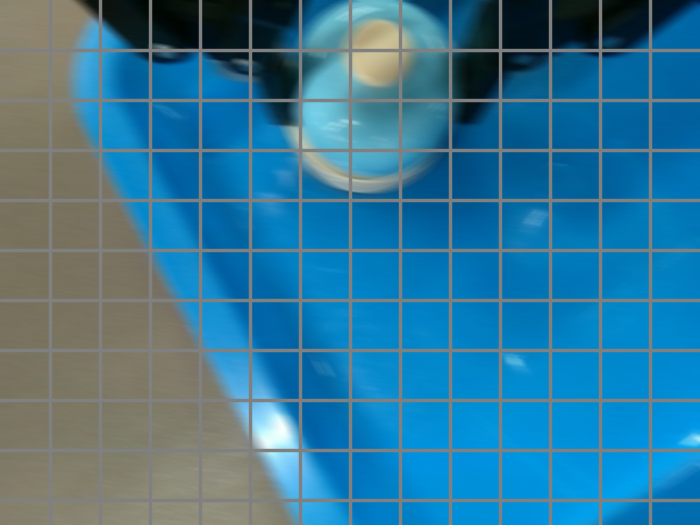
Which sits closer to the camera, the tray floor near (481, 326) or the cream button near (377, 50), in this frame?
The cream button.

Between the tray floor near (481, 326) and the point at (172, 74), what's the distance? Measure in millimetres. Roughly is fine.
Approximately 148 millimetres.

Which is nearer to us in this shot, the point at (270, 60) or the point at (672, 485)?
The point at (270, 60) is closer.

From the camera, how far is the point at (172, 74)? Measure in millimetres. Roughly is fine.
Maybe 156 millimetres.

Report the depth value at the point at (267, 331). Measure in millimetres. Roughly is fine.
The point at (267, 331) sits about 140 millimetres away.

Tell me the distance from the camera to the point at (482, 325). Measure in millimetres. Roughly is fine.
Its depth is about 156 millimetres.

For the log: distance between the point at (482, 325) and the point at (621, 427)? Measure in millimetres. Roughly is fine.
I get 61 millimetres.

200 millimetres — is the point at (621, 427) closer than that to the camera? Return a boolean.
true

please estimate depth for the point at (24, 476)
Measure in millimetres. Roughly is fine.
156 millimetres or so.

